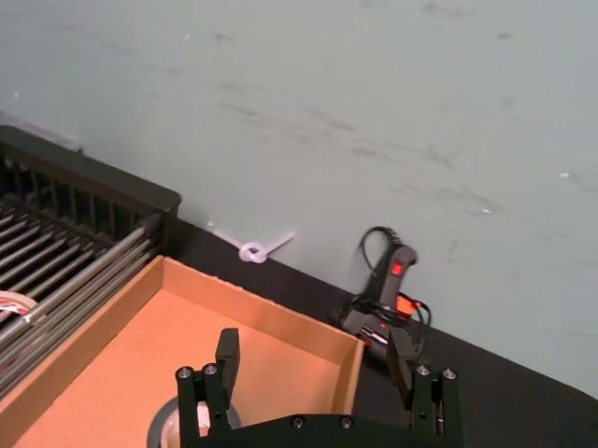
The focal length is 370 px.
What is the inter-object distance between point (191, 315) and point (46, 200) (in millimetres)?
202

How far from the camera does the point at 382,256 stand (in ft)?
1.239

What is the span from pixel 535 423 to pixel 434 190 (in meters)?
0.236

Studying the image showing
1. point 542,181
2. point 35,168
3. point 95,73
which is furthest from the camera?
point 95,73

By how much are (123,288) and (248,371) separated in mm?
123

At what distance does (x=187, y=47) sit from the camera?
348 millimetres

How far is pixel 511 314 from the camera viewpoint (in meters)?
0.363

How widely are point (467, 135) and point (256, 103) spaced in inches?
7.50

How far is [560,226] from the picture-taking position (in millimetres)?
308

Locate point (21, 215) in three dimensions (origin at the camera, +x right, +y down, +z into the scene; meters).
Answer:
(-0.290, -0.015, 0.378)

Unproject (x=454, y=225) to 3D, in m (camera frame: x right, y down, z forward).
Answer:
(0.141, -0.004, 0.339)

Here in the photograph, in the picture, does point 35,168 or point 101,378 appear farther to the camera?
point 35,168

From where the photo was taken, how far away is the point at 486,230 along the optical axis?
1.086ft

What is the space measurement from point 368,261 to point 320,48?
205 mm

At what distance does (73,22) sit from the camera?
0.381 meters

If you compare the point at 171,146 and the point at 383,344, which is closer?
the point at 383,344

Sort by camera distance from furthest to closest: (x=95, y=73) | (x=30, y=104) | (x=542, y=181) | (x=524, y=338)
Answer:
(x=30, y=104) → (x=95, y=73) → (x=524, y=338) → (x=542, y=181)

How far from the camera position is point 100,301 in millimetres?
285

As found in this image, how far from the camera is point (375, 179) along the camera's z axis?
1.129 ft

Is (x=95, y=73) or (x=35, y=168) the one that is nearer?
(x=35, y=168)

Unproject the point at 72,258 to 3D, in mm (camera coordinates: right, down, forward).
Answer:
(-224, 28, 357)

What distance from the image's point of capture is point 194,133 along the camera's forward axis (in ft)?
1.280

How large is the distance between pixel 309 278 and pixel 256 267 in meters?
0.062
